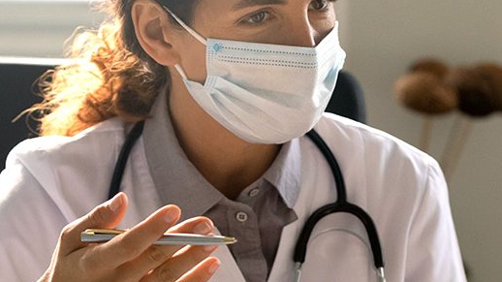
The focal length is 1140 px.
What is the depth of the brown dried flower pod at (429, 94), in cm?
258.8
